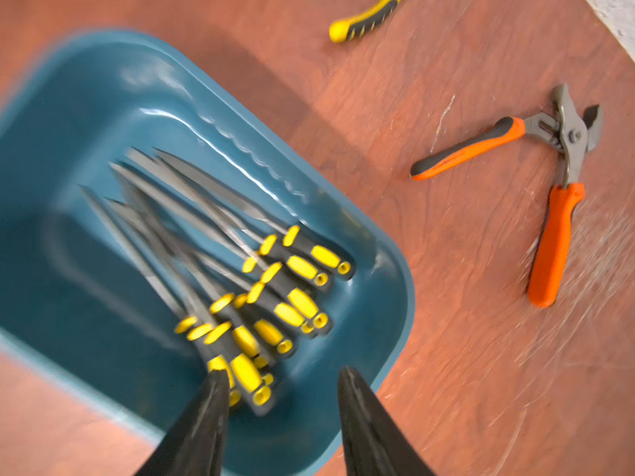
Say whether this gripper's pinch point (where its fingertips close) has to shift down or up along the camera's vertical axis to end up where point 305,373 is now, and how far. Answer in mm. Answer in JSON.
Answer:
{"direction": "down", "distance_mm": 51}

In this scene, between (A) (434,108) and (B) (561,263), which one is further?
(B) (561,263)

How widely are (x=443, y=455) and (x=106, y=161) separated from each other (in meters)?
0.378

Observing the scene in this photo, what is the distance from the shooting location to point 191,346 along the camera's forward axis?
0.193 meters

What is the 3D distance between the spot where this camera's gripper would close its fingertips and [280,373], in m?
0.130

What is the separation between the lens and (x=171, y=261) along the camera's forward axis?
0.184 meters

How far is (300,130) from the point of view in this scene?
0.690 feet

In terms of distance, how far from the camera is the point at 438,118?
245mm

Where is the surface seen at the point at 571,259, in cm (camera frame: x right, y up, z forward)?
(25.3, -2.0, 30.0)

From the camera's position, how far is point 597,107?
0.285 meters

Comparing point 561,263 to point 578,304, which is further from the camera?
point 578,304

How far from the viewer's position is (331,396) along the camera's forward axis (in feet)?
0.612

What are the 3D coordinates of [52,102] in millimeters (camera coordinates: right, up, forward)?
(-143, 68, 127)

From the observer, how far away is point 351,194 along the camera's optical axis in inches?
8.90

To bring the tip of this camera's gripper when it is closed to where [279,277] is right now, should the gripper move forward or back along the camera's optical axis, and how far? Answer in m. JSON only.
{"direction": "forward", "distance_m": 0.104}

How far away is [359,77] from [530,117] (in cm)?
16.1

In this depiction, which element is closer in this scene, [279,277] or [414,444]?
[279,277]

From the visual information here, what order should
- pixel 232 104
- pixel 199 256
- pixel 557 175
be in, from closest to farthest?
pixel 232 104 → pixel 199 256 → pixel 557 175

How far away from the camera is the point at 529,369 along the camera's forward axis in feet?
0.975

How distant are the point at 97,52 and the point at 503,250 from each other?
34.0 cm

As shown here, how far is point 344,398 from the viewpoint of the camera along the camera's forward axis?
0.087m

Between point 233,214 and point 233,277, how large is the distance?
44mm

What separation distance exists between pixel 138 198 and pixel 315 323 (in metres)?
0.154

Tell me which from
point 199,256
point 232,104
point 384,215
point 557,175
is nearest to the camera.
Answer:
point 232,104

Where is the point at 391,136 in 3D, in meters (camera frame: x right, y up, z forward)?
(0.061, 0.080, 0.233)

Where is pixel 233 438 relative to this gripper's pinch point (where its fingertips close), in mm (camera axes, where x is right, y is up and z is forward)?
(-44, -70, 72)

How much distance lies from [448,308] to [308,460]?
0.568ft
